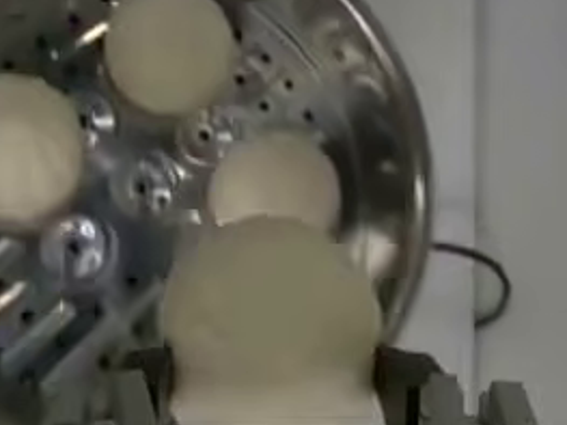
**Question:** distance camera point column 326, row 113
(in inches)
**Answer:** 16.9in or so.

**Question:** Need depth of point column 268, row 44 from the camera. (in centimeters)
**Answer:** Somewhere near 43.9cm.

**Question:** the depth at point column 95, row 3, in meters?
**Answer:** 0.423m or so.

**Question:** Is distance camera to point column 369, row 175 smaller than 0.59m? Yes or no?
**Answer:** yes

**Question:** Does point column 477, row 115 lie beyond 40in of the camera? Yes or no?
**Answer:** no

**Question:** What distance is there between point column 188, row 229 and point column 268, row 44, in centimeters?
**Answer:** Around 12.7cm, point to point.

